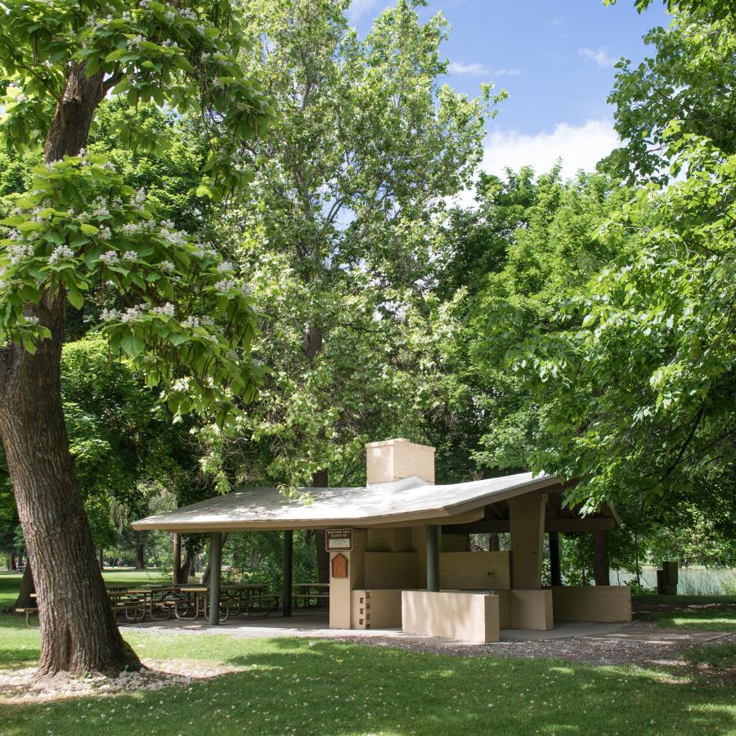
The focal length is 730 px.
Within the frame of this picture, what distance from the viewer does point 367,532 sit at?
15.9m

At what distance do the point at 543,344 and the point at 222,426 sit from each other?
12.0 feet

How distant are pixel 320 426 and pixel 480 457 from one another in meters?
6.24

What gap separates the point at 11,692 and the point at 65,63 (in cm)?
640

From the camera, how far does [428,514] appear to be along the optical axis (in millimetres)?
12211

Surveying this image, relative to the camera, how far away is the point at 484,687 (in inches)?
321

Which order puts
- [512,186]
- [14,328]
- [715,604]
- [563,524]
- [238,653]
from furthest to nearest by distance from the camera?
1. [512,186]
2. [715,604]
3. [563,524]
4. [238,653]
5. [14,328]

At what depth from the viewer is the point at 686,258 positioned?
6.99 m

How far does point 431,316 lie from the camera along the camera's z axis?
64.7ft

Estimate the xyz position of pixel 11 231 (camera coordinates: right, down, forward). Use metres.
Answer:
(-2.50, -0.96, 5.10)

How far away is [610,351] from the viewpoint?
24.7ft

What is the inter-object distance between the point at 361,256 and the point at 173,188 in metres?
6.10

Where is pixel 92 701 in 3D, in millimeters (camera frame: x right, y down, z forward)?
(-2755, 3336, 7293)

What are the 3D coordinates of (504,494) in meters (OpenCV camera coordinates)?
(2.37, 2.20, 12.70)

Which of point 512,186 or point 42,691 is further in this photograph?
point 512,186

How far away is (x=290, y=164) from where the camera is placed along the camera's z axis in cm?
2277

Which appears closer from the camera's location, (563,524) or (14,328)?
(14,328)

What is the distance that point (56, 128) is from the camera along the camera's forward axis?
7.96 m

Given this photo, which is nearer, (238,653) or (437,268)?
(238,653)

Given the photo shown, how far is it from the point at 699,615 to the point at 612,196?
12.2 m

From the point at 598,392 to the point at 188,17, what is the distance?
24.3ft

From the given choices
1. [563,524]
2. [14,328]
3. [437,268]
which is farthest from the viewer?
[437,268]

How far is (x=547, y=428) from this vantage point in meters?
8.77
